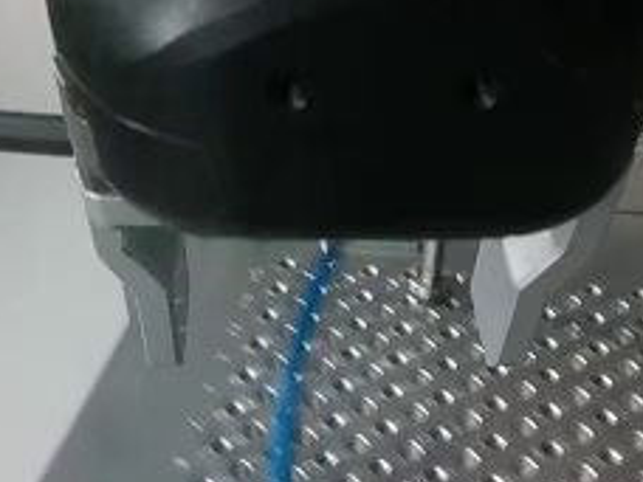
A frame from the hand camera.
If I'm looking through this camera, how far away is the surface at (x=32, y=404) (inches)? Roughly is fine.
53

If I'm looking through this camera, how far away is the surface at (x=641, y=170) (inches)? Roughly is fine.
19

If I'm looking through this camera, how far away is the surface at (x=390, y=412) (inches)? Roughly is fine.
13

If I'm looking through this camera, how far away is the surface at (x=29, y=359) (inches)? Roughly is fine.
56

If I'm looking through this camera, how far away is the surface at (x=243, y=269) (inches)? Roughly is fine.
16

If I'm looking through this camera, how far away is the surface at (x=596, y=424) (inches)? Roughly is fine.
13

